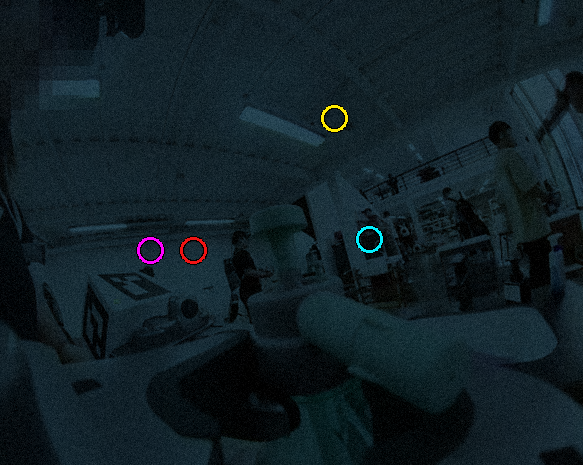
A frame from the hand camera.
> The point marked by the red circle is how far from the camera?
about 4.81 m
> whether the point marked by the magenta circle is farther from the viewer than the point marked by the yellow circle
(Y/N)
Y
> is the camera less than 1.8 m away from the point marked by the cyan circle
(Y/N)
N
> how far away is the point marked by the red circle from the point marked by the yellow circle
about 4.62 m
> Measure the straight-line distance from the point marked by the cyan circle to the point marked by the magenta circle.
about 5.21 m
